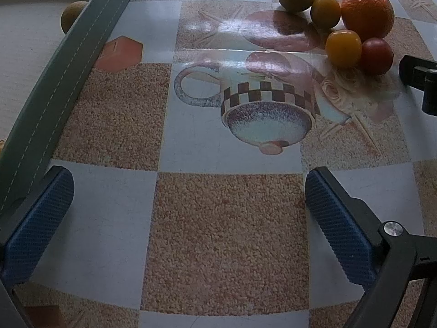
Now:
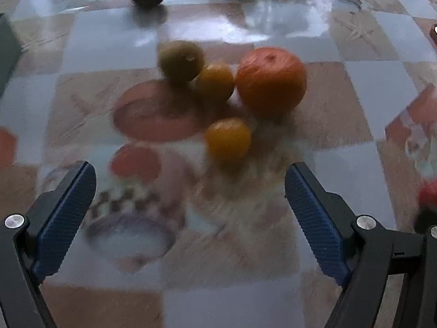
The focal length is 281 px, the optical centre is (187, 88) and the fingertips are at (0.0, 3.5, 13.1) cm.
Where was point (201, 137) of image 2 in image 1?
[319, 50]
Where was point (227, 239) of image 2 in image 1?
[353, 127]
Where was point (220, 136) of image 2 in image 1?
[342, 38]
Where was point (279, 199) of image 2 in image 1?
[385, 101]
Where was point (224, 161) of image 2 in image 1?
[341, 66]
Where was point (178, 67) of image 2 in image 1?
out of view
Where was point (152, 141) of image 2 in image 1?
[279, 50]
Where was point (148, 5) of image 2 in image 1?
out of view
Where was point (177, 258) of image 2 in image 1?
[314, 142]
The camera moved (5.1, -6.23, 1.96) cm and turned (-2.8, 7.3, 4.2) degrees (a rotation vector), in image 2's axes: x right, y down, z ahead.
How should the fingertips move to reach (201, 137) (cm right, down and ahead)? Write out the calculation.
In image 1: (319, 50)
Lens distortion: noticeable, but triangulation still works here
Corrected for the turn = (319, 50) rotated by (2.8, -7.3, -4.2) degrees = (275, 30)
Parallax in y = 30 - 137 = -107 px
Pixels from centre = 30 - 88 = -58 px
Depth = (focal length * move down - pixels from centre * move ahead) / parallax = (281 * (-6.23) - (-58) * 1.96) / (-107) = (-1750.63 - (-113.68)) / (-107) = -1636.95 / (-107) = 15.3 cm
Right of the camera = (x - centre x) * depth / focal length = (201 - 187) * 15.3 / 281 = 0.8 cm
Down from the camera = (y - centre y) * depth / focal length = (137 - 88) * 15.3 / 281 = 2.7 cm
Offset = (right, down, depth) - fingertips = (0.8, 2.7, 15.3) - (0.0, 3.5, 13.1) = (0.8, -0.8, 2.2) cm
Is that point where the fingertips would close? no
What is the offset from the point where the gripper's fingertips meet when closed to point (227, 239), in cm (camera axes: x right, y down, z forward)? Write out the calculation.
In image 1: (353, 127)
Lens distortion: too large to triangulate
Estimated depth ≈ 11.6 cm
Right of the camera ≈ 1.8 cm
Down from the camera ≈ 7.0 cm
Offset = (right, down, depth) - fingertips = (1.8, 7.0, 11.6) - (0.0, 3.5, 13.1) = (1.8, 3.5, -1.5) cm
Is that point where the fingertips would close? no
